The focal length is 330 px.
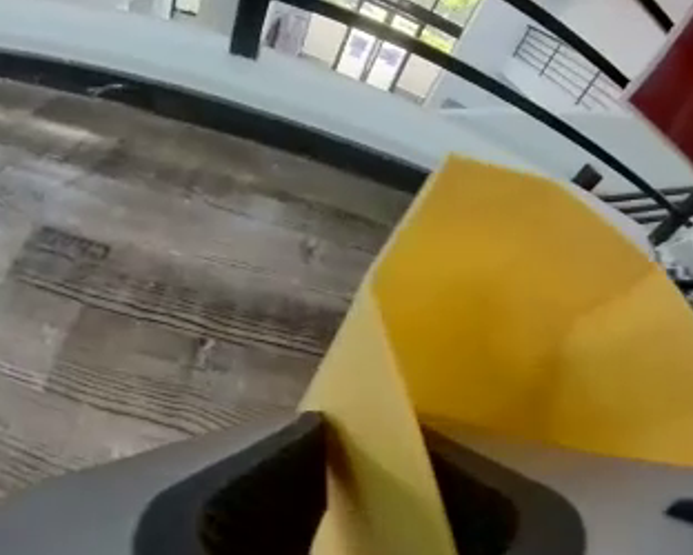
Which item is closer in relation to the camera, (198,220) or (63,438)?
(63,438)

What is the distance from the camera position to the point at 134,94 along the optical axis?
1.625ft

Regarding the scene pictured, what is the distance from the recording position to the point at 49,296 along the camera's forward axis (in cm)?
29.3

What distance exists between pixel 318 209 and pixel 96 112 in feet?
1.453

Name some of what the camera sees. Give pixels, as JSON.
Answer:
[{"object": "yellow wall", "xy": [400, 458]}]

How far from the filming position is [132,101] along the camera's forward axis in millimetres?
505

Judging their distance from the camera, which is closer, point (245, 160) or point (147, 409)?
point (147, 409)

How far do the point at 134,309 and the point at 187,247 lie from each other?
0.106 metres

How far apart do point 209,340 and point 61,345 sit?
0.154 m

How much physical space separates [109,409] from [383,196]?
539mm

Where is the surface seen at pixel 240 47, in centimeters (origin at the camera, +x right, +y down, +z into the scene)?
(-21.0, -45.1, 55.9)

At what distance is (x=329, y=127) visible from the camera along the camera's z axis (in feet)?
1.885

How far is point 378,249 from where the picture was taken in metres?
0.529

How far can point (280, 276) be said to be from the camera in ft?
1.401

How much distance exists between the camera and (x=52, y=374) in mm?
256

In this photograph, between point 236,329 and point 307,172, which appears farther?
point 307,172

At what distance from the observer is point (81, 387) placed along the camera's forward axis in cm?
26.3

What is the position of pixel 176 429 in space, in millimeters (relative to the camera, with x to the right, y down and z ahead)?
(-156, 142, 279)
